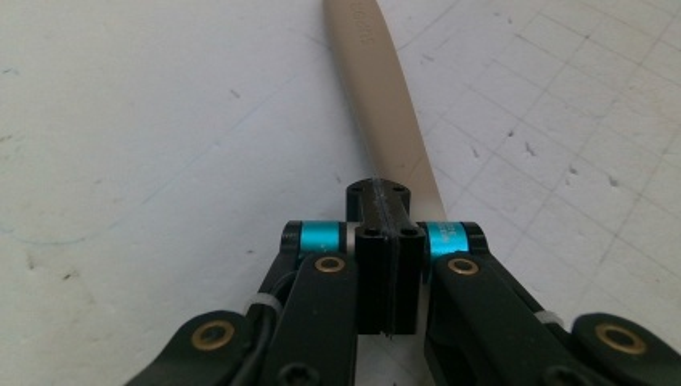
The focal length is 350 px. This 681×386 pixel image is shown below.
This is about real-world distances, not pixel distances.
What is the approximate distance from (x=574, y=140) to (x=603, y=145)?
0.034ft

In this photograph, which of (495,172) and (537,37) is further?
(537,37)

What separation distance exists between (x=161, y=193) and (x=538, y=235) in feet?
0.419

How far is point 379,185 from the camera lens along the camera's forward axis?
0.312 ft

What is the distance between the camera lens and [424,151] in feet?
0.343

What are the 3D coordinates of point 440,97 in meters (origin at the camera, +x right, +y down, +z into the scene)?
(0.040, -0.037, 0.137)

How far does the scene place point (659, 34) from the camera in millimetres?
152

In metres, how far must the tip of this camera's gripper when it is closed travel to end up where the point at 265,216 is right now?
0.035

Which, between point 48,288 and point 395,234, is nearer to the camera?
point 395,234

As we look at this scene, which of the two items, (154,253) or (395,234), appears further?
(154,253)

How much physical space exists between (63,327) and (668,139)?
21.4 cm

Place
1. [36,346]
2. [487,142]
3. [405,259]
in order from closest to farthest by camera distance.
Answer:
1. [405,259]
2. [36,346]
3. [487,142]

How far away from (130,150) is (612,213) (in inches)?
6.73

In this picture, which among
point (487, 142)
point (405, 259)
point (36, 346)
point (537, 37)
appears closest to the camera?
point (405, 259)

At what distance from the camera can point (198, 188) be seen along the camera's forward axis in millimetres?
121

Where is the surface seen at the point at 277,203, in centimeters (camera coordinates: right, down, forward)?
(-2.1, 0.4, 11.8)

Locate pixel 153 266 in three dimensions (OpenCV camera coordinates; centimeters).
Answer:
(-5.9, 2.3, 10.9)

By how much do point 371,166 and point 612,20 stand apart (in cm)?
13.9

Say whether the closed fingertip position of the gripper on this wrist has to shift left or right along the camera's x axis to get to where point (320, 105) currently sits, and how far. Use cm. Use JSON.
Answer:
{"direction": "left", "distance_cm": 1.8}

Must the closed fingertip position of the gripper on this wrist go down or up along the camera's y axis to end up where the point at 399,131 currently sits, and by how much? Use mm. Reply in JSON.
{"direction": "up", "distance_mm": 25}

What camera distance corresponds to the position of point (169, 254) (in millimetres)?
111

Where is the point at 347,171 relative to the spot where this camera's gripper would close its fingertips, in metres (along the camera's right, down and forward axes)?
(-0.008, -0.014, 0.011)

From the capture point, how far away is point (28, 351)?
99 mm

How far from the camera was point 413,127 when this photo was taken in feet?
0.350

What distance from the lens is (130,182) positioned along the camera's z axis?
0.399 ft

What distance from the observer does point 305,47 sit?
14.8 cm

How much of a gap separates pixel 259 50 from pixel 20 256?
112 mm
